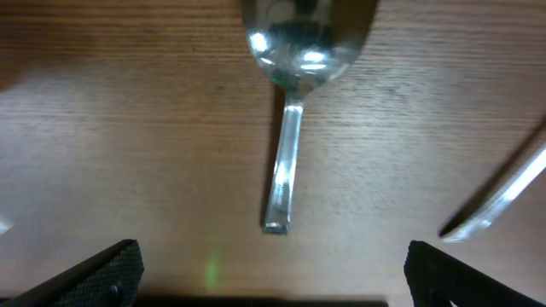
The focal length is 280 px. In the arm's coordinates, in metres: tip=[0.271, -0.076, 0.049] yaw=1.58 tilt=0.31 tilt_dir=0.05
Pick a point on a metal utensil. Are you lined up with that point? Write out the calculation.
Metal utensil: at (525, 165)
Where the gripper would land: (269, 140)
Gap right in the image ≈ 0.139 m
Gap up in the image ≈ -0.016 m
Image right, in the arm's axes = (cos(yaw), sin(yaw)) = (cos(1.58), sin(1.58)) = (-0.009, 1.000)
Image up, in the arm's axes = (-sin(yaw), cos(yaw)) = (-1.000, -0.009)
Move = gap right × image right + gap up × image up = 0.139 × (-0.009, 1.000) + (-0.016) × (-1.000, -0.009) = (0.015, 0.139) m
Target = tip + move = (0.271, -0.076) + (0.015, 0.139) = (0.286, 0.063) m
Distance to move = √(0.015² + 0.139²) = 0.140 m
Lined up (within 0.02 m)? 0.140 ≥ 0.02, so no
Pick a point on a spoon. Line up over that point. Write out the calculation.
Spoon: at (305, 33)
Where the gripper would land: (269, 140)
Gap right in the image ≈ 0.012 m
Gap up in the image ≈ 0.059 m
Image right, in the arm's axes = (cos(yaw), sin(yaw)) = (cos(1.58), sin(1.58)) = (-0.009, 1.000)
Image up, in the arm's axes = (-sin(yaw), cos(yaw)) = (-1.000, -0.009)
Move = gap right × image right + gap up × image up = 0.012 × (-0.009, 1.000) + 0.059 × (-1.000, -0.009) = (-0.059, 0.011) m
Target = tip + move = (0.271, -0.076) + (-0.059, 0.011) = (0.212, -0.065) m
Distance to move = √((-0.059)² + 0.011²) = 0.060 m
Lined up before moving (within 0.02 m)? 0.060 ≥ 0.02, so no
